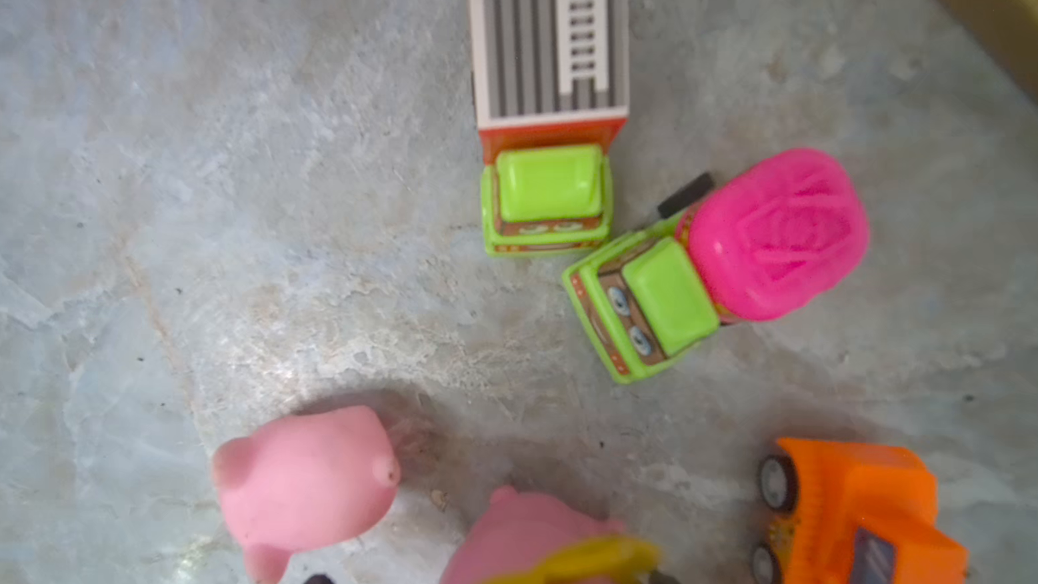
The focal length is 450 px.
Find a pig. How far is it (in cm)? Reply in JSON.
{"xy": [309, 476], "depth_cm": 10.1}
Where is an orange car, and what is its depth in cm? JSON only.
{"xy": [855, 559], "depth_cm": 9.4}
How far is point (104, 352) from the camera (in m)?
0.128
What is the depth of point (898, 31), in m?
0.103
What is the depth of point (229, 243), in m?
0.121
